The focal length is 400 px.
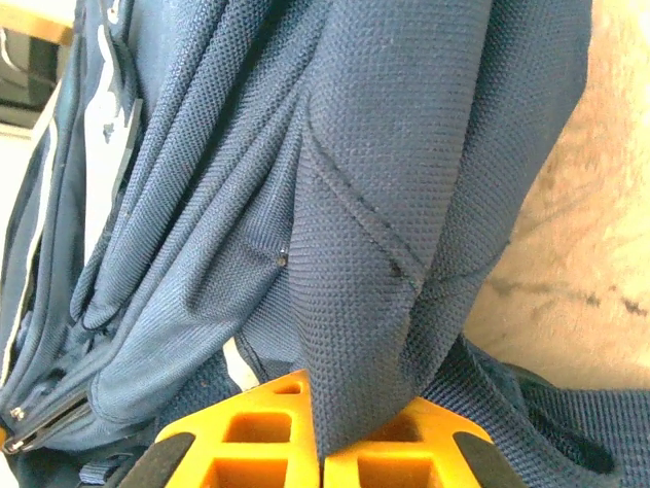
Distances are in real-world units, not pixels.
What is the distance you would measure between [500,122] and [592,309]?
0.258 feet

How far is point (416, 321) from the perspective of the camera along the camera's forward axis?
2.77 inches

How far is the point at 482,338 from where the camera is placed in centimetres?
13.7

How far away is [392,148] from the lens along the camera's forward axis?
0.059m

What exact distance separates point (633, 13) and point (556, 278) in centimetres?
7.6

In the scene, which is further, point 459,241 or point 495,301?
point 495,301

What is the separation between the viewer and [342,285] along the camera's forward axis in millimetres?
61

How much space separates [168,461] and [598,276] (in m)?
0.118

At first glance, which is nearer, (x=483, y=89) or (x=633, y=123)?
(x=483, y=89)

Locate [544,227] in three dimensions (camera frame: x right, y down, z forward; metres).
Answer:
(0.068, -0.005, 0.124)

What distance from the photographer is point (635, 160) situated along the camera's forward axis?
108 mm

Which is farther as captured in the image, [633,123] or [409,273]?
[633,123]

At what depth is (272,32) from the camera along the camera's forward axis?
81 millimetres

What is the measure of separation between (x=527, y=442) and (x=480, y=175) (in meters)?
0.063

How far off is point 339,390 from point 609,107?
4.37 inches

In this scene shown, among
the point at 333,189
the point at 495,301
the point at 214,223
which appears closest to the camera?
the point at 333,189

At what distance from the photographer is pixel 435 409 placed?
0.229 feet

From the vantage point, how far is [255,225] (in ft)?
0.299

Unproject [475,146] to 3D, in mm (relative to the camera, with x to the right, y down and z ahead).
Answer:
(25, -16, 67)

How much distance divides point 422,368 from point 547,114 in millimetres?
50

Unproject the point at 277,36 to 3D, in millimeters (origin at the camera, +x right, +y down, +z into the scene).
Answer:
(-10, -42, 81)

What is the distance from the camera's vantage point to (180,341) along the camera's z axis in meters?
0.117

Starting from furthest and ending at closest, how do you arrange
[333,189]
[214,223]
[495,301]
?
[495,301] > [214,223] > [333,189]
